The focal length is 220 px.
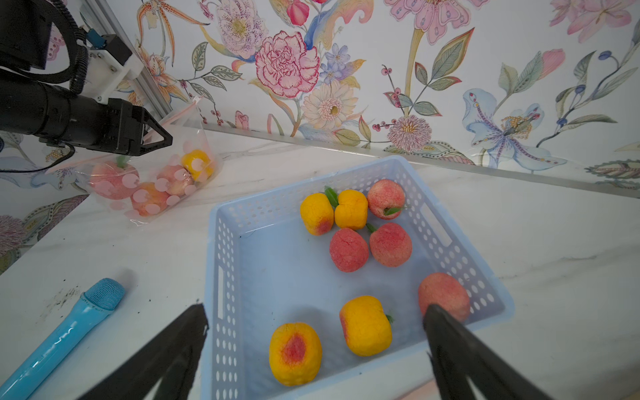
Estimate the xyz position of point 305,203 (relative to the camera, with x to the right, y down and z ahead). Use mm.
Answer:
(-12, 18, 375)

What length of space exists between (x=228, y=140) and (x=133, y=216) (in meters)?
0.27

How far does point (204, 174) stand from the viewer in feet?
1.62

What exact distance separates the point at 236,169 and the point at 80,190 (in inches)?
16.26

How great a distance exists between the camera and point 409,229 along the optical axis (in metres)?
0.38

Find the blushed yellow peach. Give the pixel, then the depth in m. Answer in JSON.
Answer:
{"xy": [295, 353], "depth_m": 0.249}

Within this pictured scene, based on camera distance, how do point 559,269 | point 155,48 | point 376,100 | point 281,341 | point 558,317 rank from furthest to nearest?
point 155,48, point 376,100, point 559,269, point 558,317, point 281,341

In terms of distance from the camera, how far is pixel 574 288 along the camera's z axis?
316mm

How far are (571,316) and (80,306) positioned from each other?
0.68m

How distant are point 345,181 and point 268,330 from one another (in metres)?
0.24

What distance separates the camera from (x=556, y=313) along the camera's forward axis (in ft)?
0.98

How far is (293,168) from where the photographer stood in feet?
1.70

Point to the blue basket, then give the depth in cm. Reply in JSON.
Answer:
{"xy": [221, 242], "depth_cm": 34.6}

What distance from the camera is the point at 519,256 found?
0.35 meters

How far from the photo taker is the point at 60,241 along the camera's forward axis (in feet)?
1.50

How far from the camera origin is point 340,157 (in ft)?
1.73

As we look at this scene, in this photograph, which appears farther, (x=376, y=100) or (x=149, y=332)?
(x=376, y=100)

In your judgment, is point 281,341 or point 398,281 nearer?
point 281,341

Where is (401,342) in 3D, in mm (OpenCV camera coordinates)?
(116, 182, 290)
